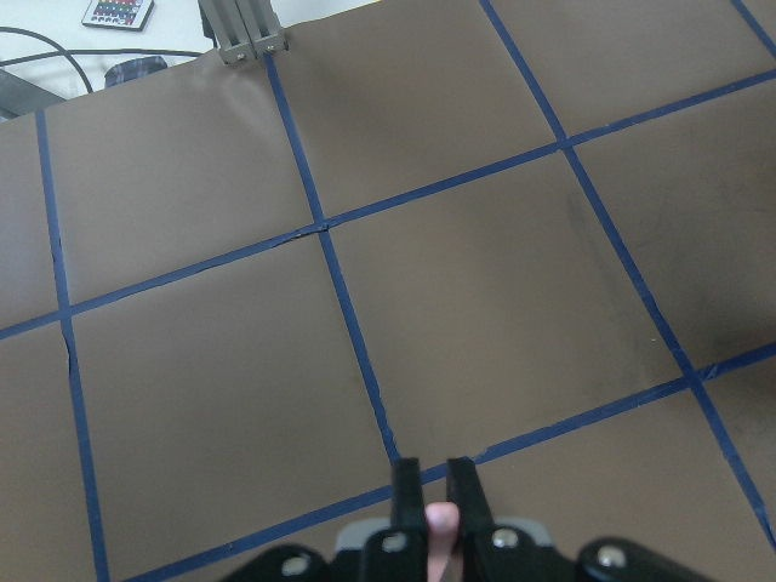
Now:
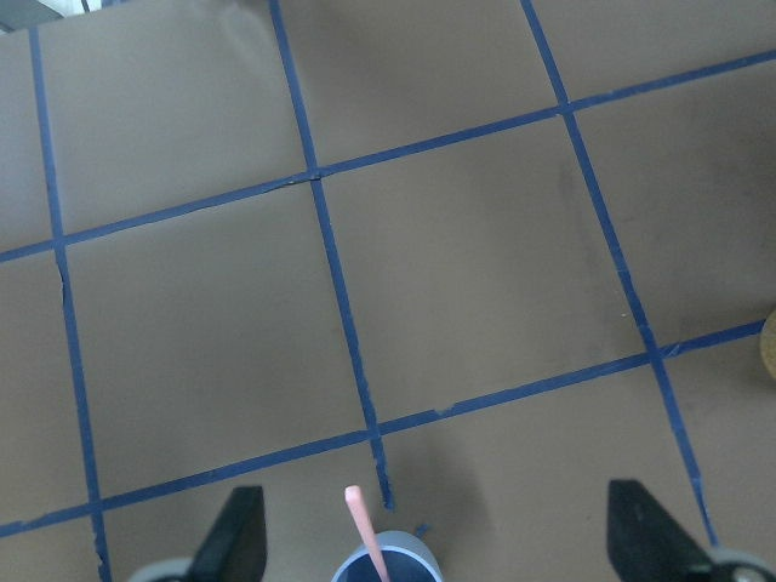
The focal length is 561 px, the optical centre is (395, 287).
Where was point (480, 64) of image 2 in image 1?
[477, 110]
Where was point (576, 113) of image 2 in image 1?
[576, 147]
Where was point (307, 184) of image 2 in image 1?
[315, 236]
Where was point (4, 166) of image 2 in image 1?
[9, 243]
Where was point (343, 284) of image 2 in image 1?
[359, 331]
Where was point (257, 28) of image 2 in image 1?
[258, 95]
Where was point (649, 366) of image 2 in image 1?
[689, 391]
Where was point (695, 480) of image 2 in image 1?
[758, 510]
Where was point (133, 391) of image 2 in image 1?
[144, 462]
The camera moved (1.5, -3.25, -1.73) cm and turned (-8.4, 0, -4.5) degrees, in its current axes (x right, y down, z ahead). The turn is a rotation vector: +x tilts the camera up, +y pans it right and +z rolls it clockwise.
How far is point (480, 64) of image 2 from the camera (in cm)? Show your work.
In image 1: (477, 110)
Lens distortion: small
With the camera's turn undone = (477, 110) rotated by (8.4, 0, 4.5) degrees = (500, 22)
Parallax in y = 22 - 64 = -42 px
Pixels from centre = 22 - 287 = -265 px
Depth = (focal length * move down - pixels from centre * move ahead) / parallax = (561 * (-3.25) - (-265) * (-1.73)) / (-42) = (-1823.25 - 458.45) / (-42) = -2281.7 / (-42) = 54.3 cm
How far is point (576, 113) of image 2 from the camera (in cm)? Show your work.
In image 1: (576, 147)
Lens distortion: small
With the camera's turn undone = (576, 147) rotated by (8.4, 0, 4.5) degrees = (599, 71)
Parallax in y = 71 - 113 = -42 px
Pixels from centre = 71 - 287 = -216 px
Depth = (focal length * move down - pixels from centre * move ahead) / parallax = (561 * (-3.25) - (-216) * (-1.73)) / (-42) = (-1823.25 - 373.68) / (-42) = -2196.93 / (-42) = 52.3 cm
